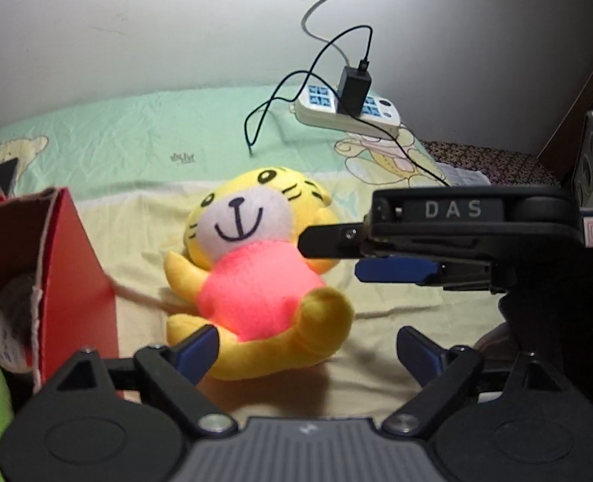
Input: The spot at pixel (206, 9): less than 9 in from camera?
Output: no
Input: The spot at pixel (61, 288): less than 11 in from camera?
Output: yes
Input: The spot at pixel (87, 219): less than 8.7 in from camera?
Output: no
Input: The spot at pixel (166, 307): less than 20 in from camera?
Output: yes
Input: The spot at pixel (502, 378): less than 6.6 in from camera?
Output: yes
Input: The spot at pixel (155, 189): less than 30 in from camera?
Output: yes
